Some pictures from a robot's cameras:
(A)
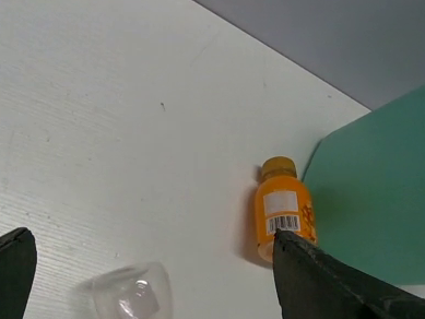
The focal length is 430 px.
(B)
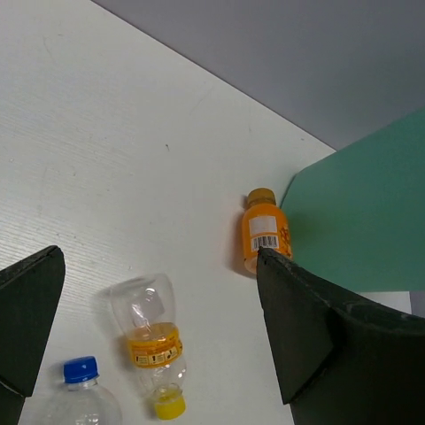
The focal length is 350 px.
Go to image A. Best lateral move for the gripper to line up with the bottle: left.
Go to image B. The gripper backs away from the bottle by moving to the right.
